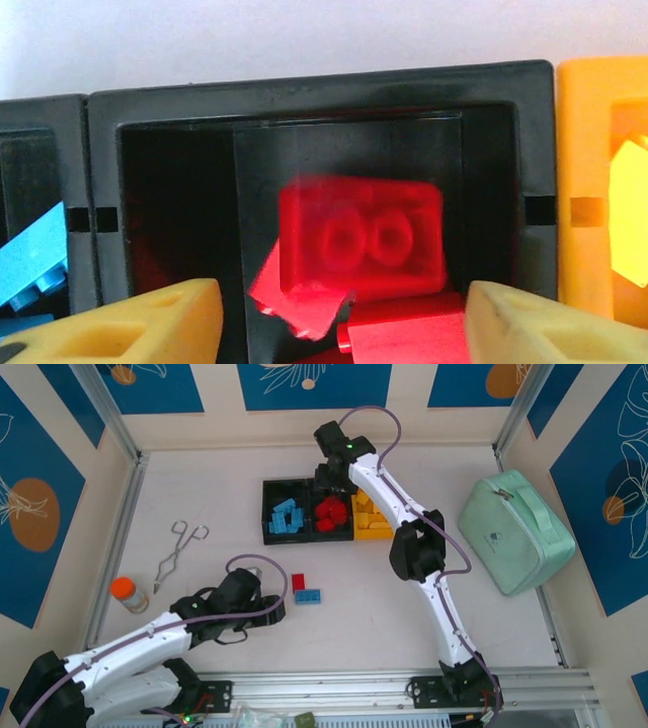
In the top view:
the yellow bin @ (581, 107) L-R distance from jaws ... right: 5.4 cm
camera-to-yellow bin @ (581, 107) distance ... 9.6 cm
